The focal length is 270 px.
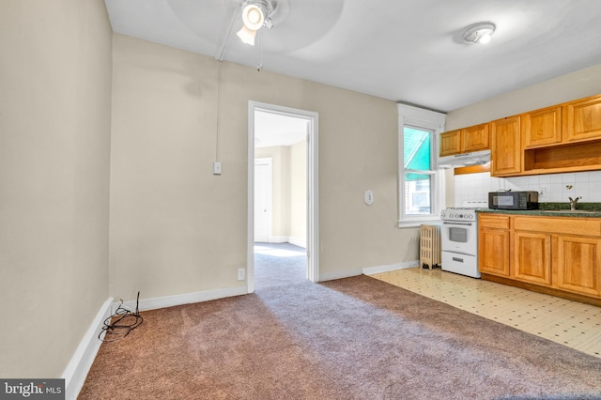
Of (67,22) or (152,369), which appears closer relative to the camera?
(67,22)

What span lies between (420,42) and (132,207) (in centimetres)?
318

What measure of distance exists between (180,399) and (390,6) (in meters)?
3.00

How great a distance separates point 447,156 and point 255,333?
400cm

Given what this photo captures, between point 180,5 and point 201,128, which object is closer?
point 180,5

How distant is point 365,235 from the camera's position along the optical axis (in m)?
3.83

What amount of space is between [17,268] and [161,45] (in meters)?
2.48

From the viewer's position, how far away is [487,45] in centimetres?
266

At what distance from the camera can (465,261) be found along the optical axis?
3.69 metres

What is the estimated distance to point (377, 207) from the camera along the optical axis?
13.0 feet

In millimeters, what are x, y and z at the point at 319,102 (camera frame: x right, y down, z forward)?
(255, -1288, 3521)

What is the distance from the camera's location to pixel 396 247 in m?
4.10

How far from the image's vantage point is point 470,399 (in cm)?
136

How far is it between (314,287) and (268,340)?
130cm

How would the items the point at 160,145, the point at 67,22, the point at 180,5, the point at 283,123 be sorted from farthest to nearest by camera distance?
1. the point at 283,123
2. the point at 160,145
3. the point at 180,5
4. the point at 67,22

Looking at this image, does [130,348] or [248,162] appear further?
[248,162]

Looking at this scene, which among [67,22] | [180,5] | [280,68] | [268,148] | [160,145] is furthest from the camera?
[268,148]

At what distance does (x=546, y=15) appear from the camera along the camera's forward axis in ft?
7.27

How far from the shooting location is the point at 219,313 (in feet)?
8.02

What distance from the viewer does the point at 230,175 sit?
2.92 meters

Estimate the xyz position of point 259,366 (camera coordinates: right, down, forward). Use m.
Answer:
(-0.25, 1.04, 1.65)

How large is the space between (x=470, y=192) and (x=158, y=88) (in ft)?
15.1

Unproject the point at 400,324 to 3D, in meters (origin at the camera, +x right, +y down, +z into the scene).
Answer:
(0.84, 1.04, 2.23)
